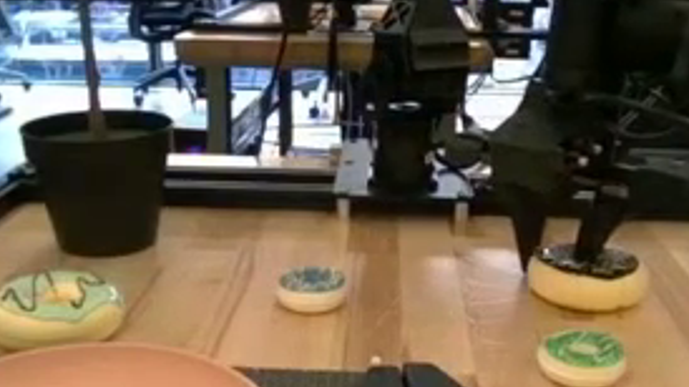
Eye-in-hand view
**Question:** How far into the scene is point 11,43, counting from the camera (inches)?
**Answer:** 175.3 inches.

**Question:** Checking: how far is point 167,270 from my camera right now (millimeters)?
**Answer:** 614 millimeters.

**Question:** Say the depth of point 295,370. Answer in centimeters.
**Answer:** 47.1 centimeters.

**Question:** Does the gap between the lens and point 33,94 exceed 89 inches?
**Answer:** Yes.

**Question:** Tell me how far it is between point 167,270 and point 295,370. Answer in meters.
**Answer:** 0.184 meters.

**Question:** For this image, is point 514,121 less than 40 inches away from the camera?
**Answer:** Yes.

